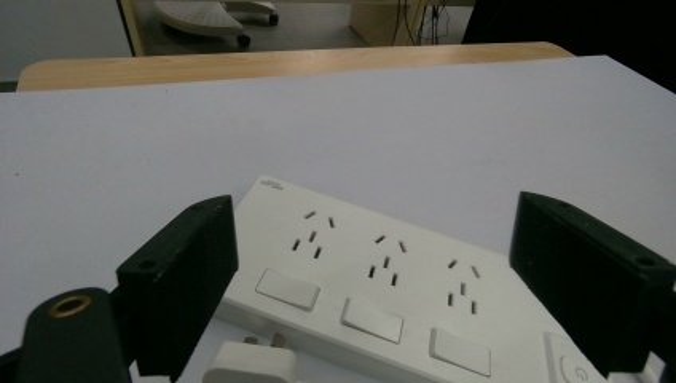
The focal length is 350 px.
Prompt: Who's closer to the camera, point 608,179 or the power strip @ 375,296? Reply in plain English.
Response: In the depth comparison of point 608,179 and the power strip @ 375,296, the closer one is the power strip @ 375,296.

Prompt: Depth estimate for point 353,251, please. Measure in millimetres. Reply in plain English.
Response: Point 353,251 lies at roughly 196 millimetres from the camera.

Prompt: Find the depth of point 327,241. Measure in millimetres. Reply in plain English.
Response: The z-distance from the camera to point 327,241 is 197 millimetres.

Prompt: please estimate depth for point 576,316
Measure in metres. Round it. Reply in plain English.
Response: From where the picture was taken, point 576,316 is about 0.08 metres away.

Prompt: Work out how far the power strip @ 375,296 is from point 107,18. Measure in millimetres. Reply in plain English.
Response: The direct distance between the power strip @ 375,296 and point 107,18 works out to 1433 millimetres.

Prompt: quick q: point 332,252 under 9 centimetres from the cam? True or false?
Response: False.

